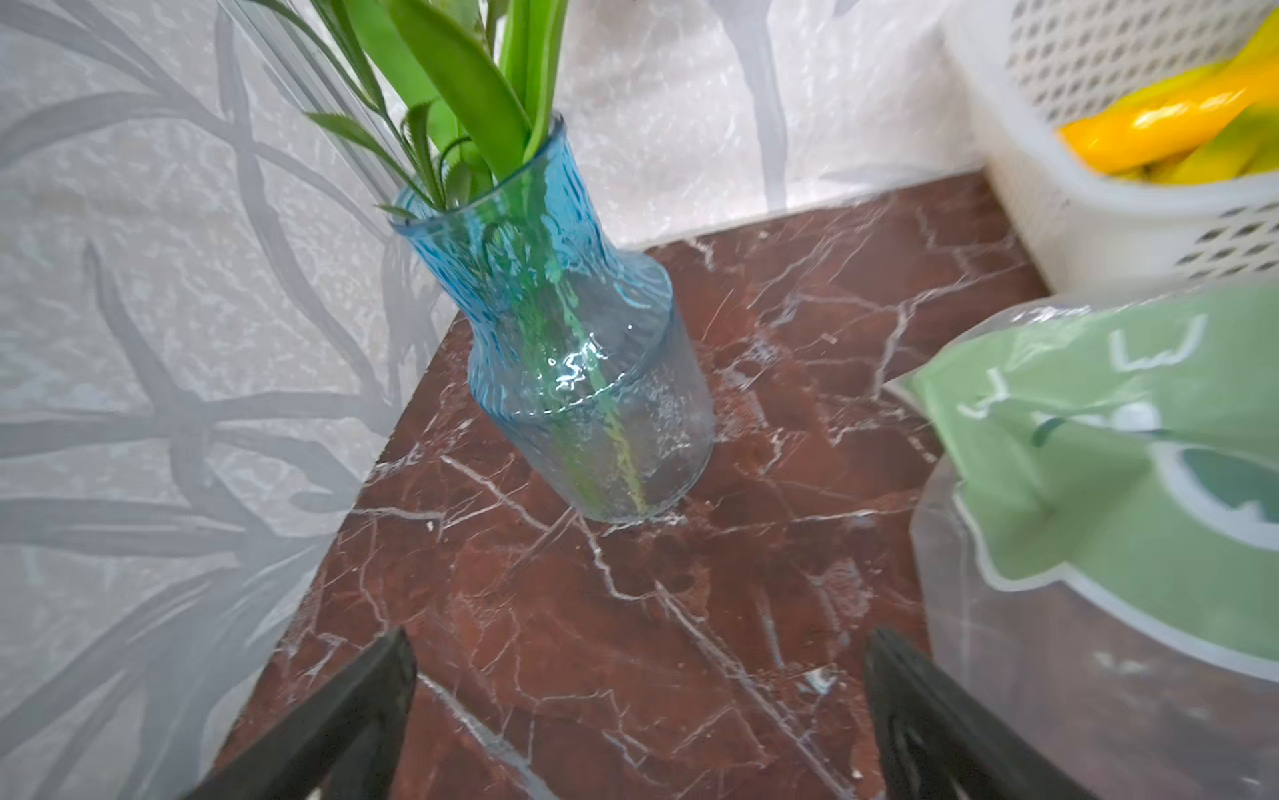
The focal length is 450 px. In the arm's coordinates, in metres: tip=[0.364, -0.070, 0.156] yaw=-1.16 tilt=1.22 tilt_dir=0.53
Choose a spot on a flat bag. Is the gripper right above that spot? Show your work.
Flat bag: at (1108, 485)
Going straight down, the gripper lands at: (745, 744)
Offset right in the picture ≈ 0.149 m
Offset up in the picture ≈ 0.058 m
Picture right, in the arm's axes = (cos(yaw), sin(yaw)) = (cos(-1.16), sin(-1.16)) = (0.399, -0.917)
Picture up, in the arm's axes = (-sin(yaw), cos(yaw)) = (0.917, 0.399)
Move = offset right × picture right + offset up × picture up = 0.149 × (0.399, -0.917) + 0.058 × (0.917, 0.399) = (0.113, -0.113) m
Goal = tip + move = (0.364, -0.070) + (0.113, -0.113) = (0.477, -0.183) m
Length of the move = √(0.113² + (-0.113)²) = 0.160 m
Lined up (within 0.02 m)? 0.160 ≥ 0.02, so no
